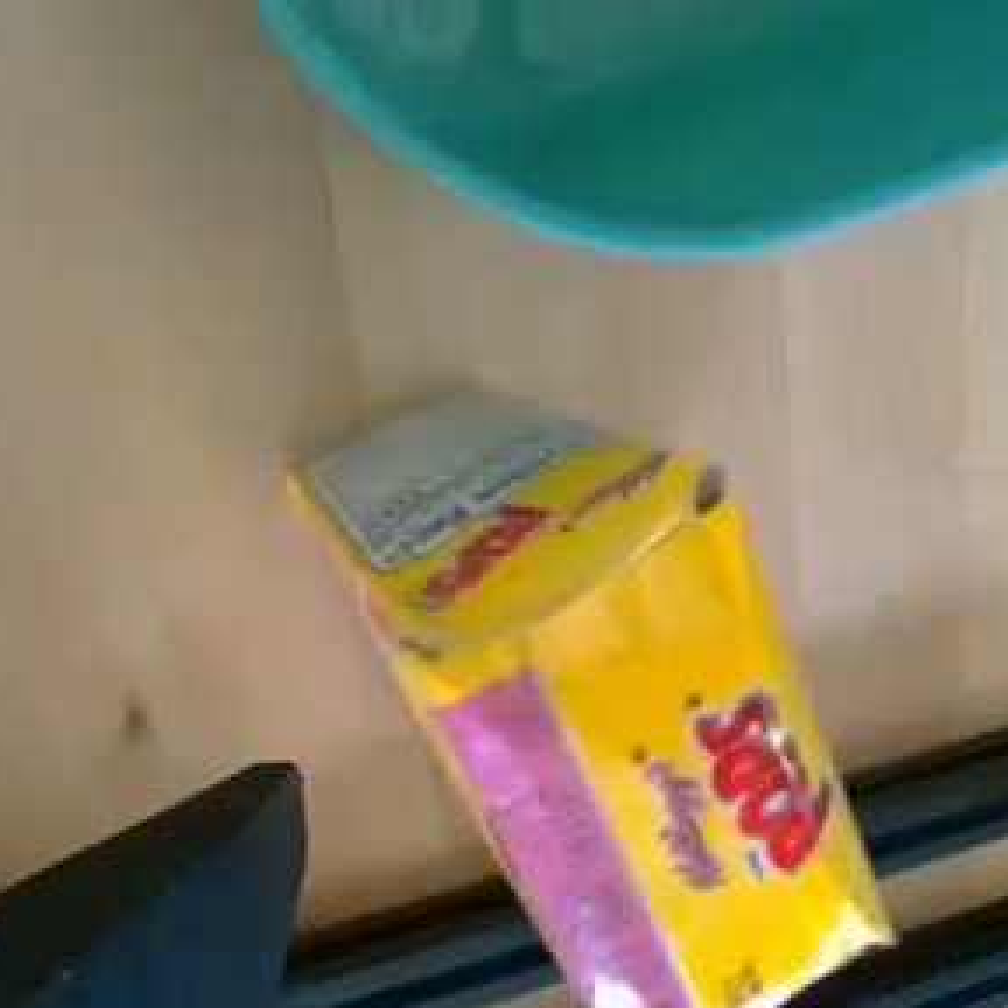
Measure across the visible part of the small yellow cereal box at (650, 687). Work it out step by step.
Physical span ~ 4.1 cm
Opposite edges: (462, 791), (775, 619)
Span in the image = sqrt((775 - 462)**2 + (791 - 619)**2) = 357 px
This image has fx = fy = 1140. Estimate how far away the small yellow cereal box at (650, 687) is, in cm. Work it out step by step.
Distance = focal length * physical span / span in the image = 1140 * 4.1 / 357 = 13.1 cm
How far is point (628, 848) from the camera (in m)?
0.133
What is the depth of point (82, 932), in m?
0.071
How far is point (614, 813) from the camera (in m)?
0.131
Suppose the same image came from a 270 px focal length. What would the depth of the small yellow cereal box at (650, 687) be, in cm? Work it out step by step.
Distance = focal length * physical span / span in the image = 270 * 4.1 / 357 = 3.1 cm
